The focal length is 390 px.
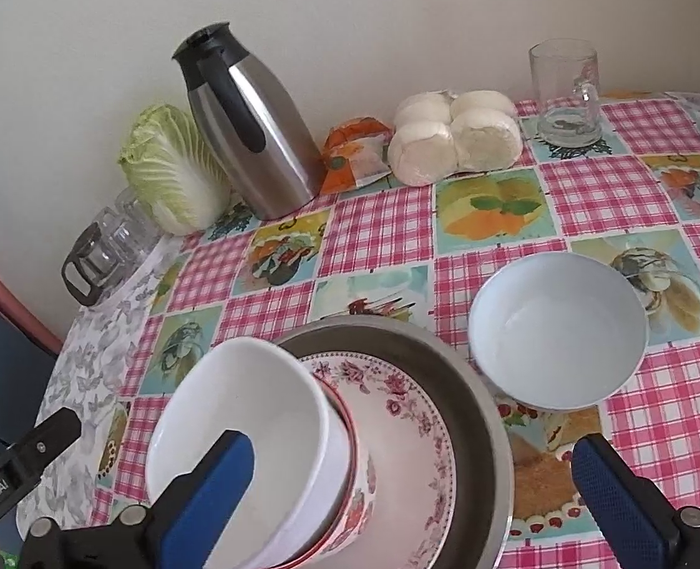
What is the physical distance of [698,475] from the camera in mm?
141

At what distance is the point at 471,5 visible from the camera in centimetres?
41.9

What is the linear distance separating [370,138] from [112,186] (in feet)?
2.02

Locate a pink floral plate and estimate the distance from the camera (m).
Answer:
(421, 447), 0.205 m

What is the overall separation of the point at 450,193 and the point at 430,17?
292mm

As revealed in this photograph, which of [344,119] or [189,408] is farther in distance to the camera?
[344,119]

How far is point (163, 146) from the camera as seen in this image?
0.47m

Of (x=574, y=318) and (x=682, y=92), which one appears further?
(x=682, y=92)

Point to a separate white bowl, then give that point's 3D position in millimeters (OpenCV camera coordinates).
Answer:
[559,330], at (139, 29, 227)

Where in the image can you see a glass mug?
(569,93)

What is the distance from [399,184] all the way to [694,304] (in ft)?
1.13

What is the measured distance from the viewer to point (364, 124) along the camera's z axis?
1.676 feet

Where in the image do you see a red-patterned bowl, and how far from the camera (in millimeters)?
[357, 507], 157 millimeters

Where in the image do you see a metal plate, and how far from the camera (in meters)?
(486, 447), 0.171 meters

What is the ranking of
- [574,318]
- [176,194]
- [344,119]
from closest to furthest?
[574,318], [176,194], [344,119]

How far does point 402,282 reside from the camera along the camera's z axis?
34.8cm

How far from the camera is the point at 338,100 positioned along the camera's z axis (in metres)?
0.57

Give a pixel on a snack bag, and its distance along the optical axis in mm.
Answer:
(354, 157), 453 mm

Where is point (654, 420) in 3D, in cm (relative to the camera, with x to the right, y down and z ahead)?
(19.7, 8.7, 18.0)

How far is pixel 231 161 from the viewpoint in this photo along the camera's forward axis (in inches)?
18.21

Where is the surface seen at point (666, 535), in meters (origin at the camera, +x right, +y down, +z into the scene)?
(0.061, 0.049, 0.043)

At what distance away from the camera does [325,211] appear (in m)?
0.48

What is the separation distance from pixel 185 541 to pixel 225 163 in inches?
18.57
